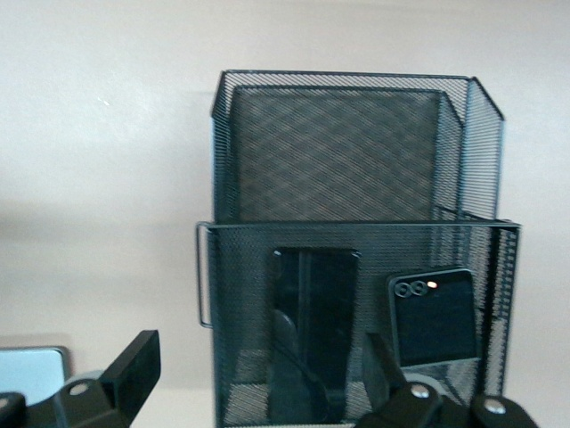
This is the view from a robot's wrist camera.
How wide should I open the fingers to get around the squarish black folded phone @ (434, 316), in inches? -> Approximately 2.8 inches.
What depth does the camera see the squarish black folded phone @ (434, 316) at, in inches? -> Approximately 11.4 inches.
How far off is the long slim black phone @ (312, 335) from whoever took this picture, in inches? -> Approximately 11.6 inches.
